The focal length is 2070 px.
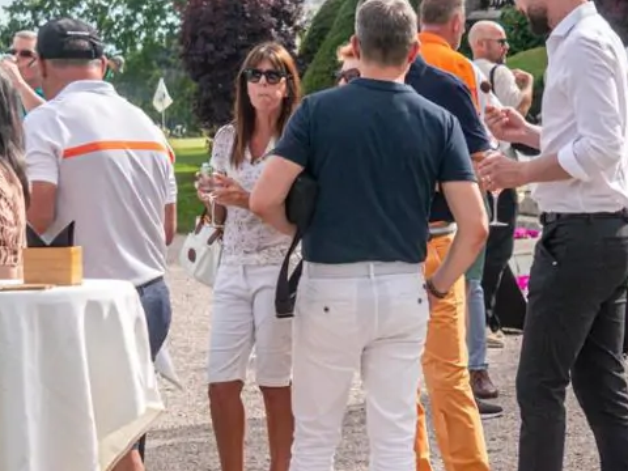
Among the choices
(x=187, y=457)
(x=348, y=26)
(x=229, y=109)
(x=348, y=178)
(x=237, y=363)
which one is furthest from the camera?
(x=229, y=109)

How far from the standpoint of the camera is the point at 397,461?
257 inches

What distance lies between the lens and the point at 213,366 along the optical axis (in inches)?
323

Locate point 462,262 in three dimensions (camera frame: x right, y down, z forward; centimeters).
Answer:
(48, 9, 664)

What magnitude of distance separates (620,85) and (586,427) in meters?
4.14

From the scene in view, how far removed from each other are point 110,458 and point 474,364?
580 cm

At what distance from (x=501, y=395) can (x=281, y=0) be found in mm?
37159

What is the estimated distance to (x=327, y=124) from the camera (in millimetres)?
6399

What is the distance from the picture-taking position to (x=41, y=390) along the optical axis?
18.0 feet

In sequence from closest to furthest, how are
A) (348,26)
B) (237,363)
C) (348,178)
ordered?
(348,178)
(237,363)
(348,26)

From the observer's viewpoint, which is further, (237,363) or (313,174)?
(237,363)

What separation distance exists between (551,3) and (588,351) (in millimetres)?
1196

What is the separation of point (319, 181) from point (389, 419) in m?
0.78

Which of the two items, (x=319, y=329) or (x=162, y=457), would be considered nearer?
(x=319, y=329)

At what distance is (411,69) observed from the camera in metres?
7.67

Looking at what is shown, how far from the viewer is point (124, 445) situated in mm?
5734

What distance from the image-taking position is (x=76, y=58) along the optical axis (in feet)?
23.1

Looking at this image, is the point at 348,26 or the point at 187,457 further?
the point at 348,26

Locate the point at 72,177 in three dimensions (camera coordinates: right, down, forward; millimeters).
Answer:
(-794, -192, 6865)

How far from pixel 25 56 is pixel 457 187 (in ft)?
14.7

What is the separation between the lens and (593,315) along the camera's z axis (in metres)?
6.89

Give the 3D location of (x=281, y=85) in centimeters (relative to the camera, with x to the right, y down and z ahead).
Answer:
(-13, -60, 825)

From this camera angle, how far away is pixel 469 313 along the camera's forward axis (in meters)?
10.9
